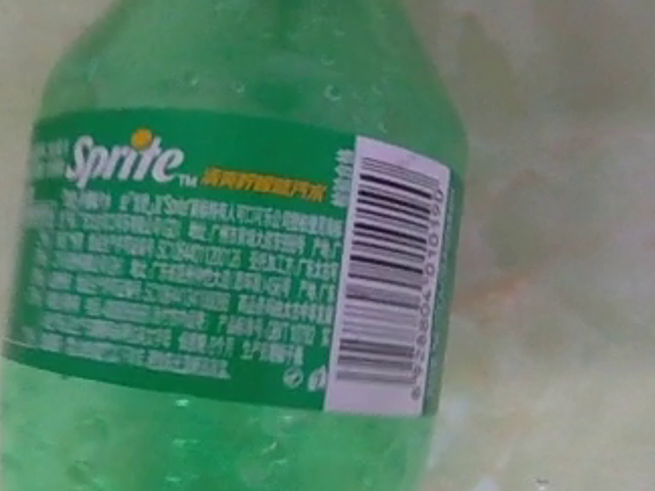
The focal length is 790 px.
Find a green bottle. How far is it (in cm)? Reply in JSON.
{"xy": [229, 326], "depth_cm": 8.4}
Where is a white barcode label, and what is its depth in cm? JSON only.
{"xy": [395, 239], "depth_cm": 9.1}
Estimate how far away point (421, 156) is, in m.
0.093
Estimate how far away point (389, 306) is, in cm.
9.0
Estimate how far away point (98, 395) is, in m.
0.086
